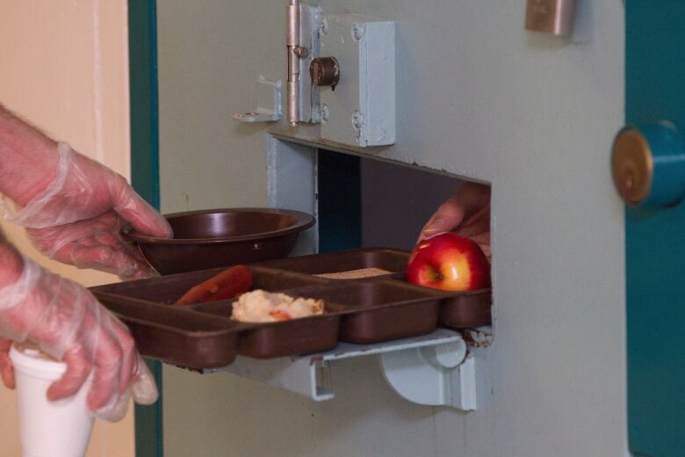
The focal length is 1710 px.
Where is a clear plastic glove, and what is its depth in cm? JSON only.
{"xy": [90, 218], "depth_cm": 171.1}
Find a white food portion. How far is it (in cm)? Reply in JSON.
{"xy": [270, 303], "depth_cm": 136.3}
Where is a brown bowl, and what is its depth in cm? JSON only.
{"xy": [222, 238], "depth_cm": 153.6}
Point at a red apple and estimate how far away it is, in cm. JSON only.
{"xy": [449, 264], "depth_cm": 143.1}
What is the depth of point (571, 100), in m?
1.30
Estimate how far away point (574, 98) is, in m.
1.29
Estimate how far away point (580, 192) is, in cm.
129.8
